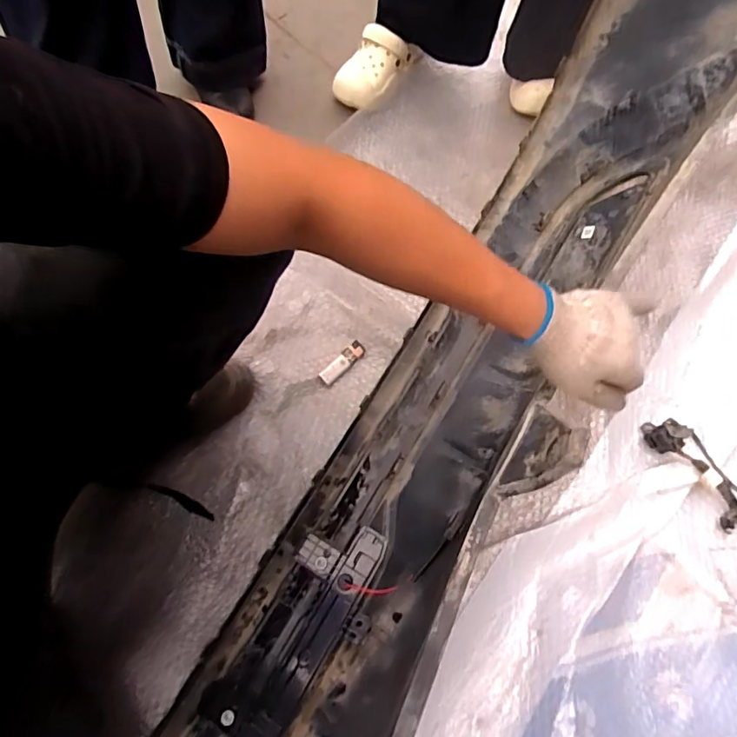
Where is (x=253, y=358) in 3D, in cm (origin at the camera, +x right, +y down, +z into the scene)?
(-16.8, -1.5, 73.5)

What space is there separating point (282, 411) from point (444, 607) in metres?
0.369

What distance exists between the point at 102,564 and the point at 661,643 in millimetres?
690

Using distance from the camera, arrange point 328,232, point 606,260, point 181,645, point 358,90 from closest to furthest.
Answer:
point 328,232 < point 181,645 < point 606,260 < point 358,90

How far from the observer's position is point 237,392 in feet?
2.258

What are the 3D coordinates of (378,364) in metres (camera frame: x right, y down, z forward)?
(0.015, -0.006, 0.740)

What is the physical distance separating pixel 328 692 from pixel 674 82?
84.0cm

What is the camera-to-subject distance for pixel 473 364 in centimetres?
71.6

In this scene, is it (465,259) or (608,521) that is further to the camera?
(608,521)

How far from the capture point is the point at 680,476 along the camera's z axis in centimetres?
66.5

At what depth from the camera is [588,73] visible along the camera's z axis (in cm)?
69.7

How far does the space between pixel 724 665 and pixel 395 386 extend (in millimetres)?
512

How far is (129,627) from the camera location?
60.1 centimetres

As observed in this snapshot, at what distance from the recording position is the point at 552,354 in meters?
0.448

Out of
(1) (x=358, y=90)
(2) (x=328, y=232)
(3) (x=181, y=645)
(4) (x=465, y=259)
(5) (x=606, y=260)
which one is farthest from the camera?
(1) (x=358, y=90)

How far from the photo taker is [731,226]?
2.767ft

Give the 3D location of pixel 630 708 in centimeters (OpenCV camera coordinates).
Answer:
(29.8, 38.7, 57.4)

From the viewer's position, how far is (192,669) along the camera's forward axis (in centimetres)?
58.7

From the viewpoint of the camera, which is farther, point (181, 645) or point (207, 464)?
point (207, 464)

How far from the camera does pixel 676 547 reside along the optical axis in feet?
2.082

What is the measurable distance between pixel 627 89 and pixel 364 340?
1.610ft

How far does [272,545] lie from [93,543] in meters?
0.227
